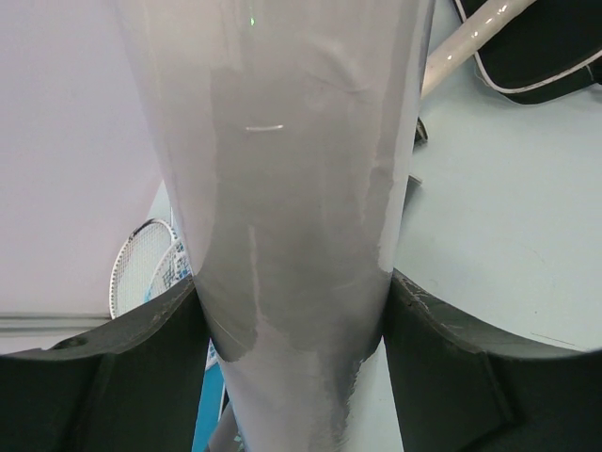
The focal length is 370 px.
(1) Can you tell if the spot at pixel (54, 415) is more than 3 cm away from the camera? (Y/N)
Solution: Y
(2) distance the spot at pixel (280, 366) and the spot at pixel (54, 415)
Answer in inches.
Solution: About 2.6 in, straight-line.
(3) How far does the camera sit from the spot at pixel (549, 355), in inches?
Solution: That's 2.4 in.
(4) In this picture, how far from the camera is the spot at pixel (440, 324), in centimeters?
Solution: The depth is 8.7 cm.
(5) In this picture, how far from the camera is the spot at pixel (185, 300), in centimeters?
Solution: 10.5 cm from the camera.
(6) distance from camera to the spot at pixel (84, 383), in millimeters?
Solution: About 56 mm from the camera.
